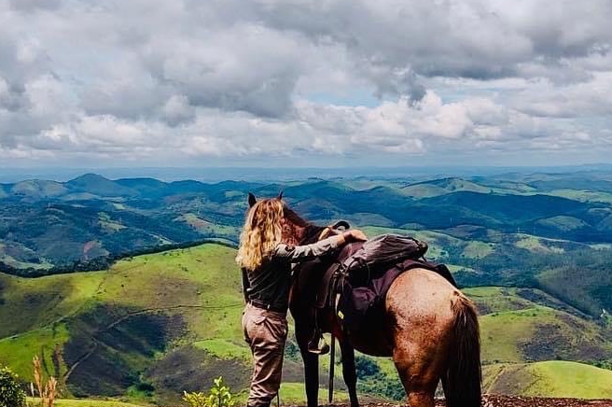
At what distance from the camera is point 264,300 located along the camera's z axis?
32.8ft

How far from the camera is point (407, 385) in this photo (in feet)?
27.0

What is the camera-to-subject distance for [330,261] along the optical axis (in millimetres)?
9625

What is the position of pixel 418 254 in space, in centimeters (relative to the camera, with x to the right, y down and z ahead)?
(161, 74, 929)

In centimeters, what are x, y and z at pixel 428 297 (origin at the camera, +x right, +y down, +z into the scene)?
(156, 118, 827)

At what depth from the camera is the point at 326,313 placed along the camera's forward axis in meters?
9.46

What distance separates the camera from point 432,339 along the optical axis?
8.12 m

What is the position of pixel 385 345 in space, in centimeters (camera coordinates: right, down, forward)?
(109, 190, 892)

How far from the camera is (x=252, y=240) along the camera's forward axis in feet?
31.9

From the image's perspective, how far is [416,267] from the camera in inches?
350

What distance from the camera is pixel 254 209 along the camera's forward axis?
996 cm

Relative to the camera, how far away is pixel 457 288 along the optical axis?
8.89 meters
